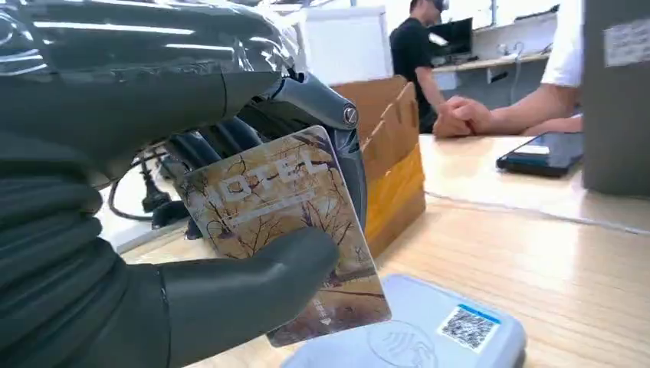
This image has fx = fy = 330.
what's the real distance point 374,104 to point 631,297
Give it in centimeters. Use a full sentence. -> The vector from point 374,104 to point 631,297 has a length of 24.7 centimeters.
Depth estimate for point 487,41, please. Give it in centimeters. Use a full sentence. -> In camera coordinates, point 487,41 has a depth of 256.2 centimeters.
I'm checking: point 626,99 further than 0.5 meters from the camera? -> no
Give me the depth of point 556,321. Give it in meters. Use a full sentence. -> Relative to the camera, point 556,321 sits at a depth of 0.188 meters.
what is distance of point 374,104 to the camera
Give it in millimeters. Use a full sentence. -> Point 374,104 is at a depth of 336 millimeters.
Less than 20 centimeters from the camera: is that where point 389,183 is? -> no
